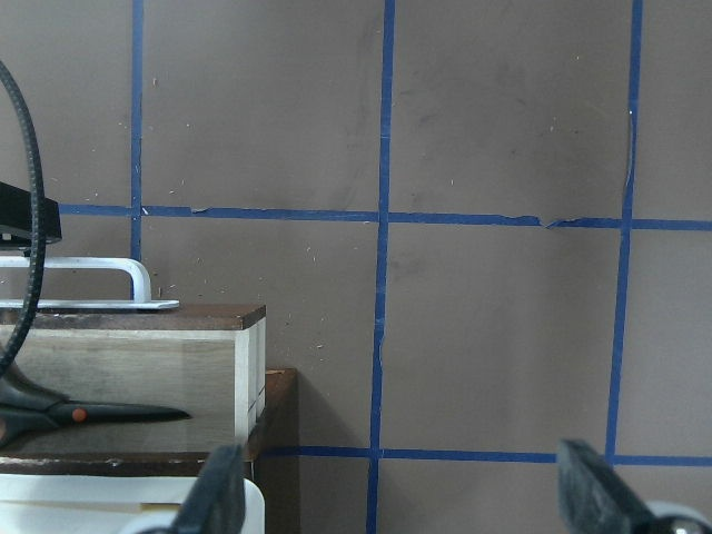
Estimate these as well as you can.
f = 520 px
Question: I want to know how far the spot at pixel (x=309, y=393) is from the camera. Answer in centimeters.
Answer: 52.2

Question: camera to the spot at pixel (x=63, y=154) distance pls
Answer in centimeters.
Answer: 50.7

Question: Depth estimate for the spot at pixel (x=193, y=169), please. Answer in centimeters.
Answer: 50.7

Question: Say the depth of the spot at pixel (x=504, y=36). Answer in centimeters.
Answer: 49.4

Question: Report the depth value at the spot at pixel (x=441, y=511). Answer in centimeters.
Answer: 53.0

Question: How far is the spot at pixel (x=193, y=169) from the spot at pixel (x=441, y=511), in centimeters?
Answer: 42.6

